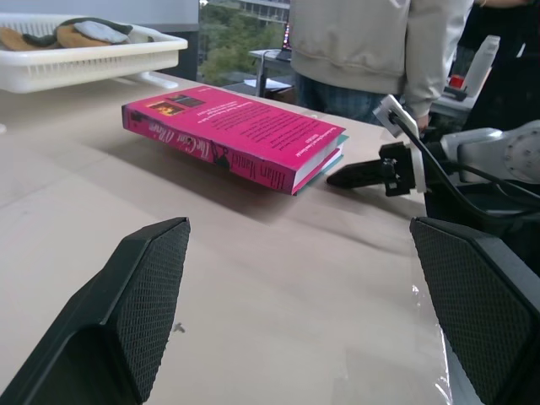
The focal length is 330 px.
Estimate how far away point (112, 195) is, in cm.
34.1
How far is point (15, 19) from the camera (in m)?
0.595
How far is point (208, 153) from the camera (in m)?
0.364
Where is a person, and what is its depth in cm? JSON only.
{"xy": [380, 42], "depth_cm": 81.9}
